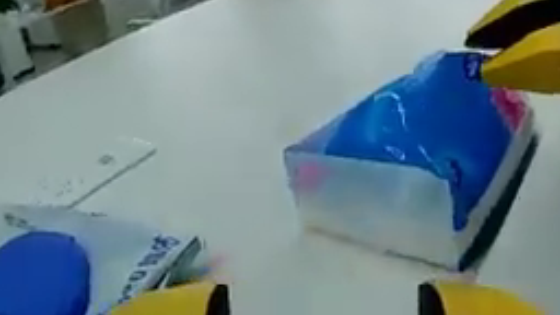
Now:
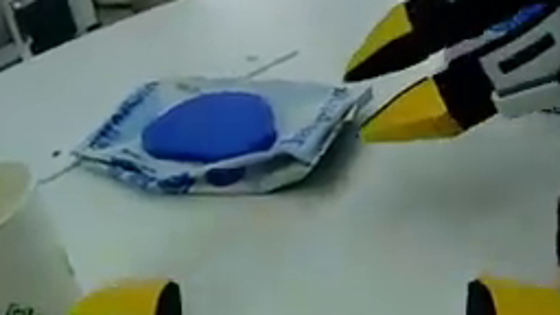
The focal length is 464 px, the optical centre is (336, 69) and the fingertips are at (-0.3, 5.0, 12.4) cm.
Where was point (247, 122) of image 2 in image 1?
[63, 275]
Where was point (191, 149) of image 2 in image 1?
[9, 311]
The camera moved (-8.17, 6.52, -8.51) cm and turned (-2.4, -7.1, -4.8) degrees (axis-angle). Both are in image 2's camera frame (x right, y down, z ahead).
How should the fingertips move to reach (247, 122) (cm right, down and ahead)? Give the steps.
Match in image 1: (63, 275)
Lens distortion: too large to triangulate
Depth by eye ≈ 32.5 cm
Right of the camera = (x - centre x) × depth / focal length = (247 - 336) × 32.5 / 464 = -6.2 cm
Down from the camera = (y - centre y) × depth / focal length = (122 - 69) × 32.5 / 464 = 3.7 cm
Offset = (right, down, depth) - fingertips = (-6.2, 3.7, 32.5) - (-0.3, 5.0, 12.4) = (-5.9, -1.3, 20.1) cm
Would closing now pinch that exact spot? no
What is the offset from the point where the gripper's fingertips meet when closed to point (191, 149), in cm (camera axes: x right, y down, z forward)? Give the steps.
Match in image 1: (9, 311)
Lens distortion: too large to triangulate
Depth by eye ≈ 30.8 cm
Right of the camera ≈ -10.1 cm
Down from the camera ≈ 5.6 cm
Offset = (right, down, depth) - fingertips = (-10.1, 5.6, 30.8) - (-0.3, 5.0, 12.4) = (-9.8, 0.6, 18.4) cm
Would closing now pinch that exact spot? no
